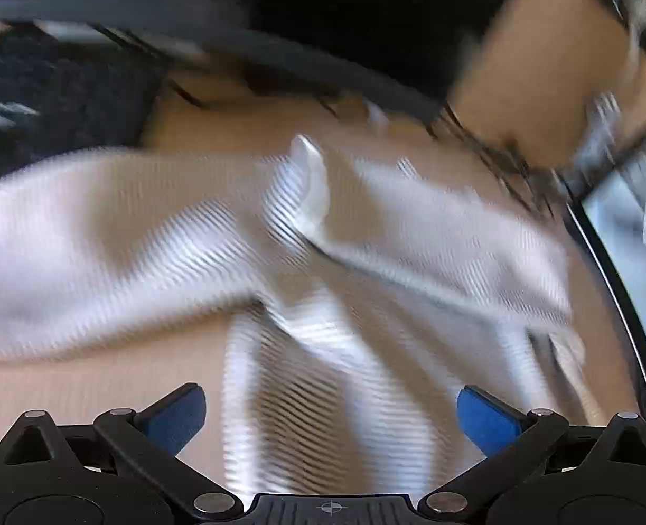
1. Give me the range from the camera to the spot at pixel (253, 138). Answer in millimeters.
around 321 mm
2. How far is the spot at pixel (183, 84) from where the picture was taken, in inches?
around 13.0 in
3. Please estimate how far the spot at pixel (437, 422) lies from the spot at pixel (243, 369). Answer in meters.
around 0.105 m
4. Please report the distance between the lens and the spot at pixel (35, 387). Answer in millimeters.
around 146 mm
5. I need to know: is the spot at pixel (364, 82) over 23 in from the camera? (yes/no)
no
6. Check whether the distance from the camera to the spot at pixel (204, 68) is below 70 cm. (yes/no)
yes
